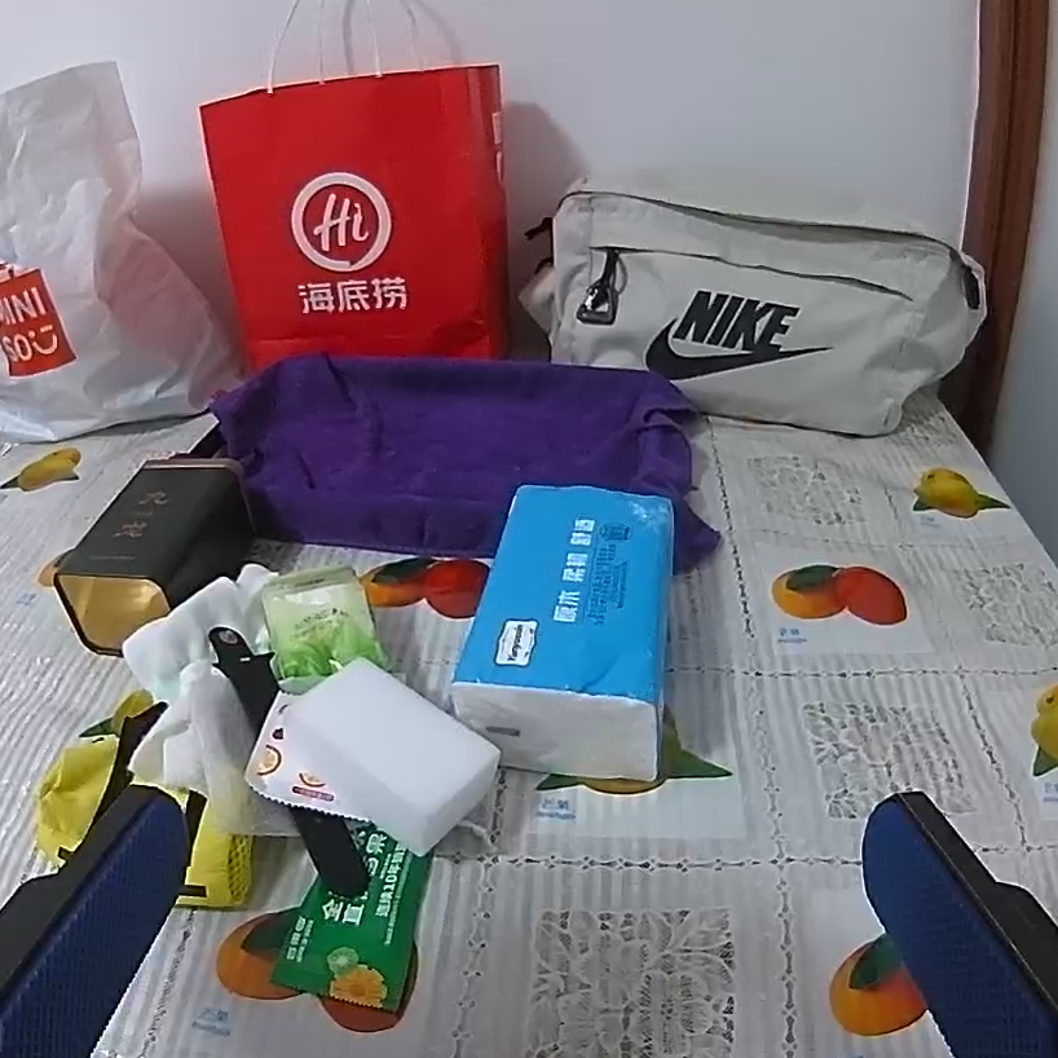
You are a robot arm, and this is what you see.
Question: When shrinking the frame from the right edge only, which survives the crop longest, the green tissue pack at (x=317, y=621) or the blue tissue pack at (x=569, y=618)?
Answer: the green tissue pack

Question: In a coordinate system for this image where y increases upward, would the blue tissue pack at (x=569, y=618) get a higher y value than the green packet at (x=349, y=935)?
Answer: yes

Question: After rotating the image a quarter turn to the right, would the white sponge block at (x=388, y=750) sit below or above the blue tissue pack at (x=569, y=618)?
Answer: above

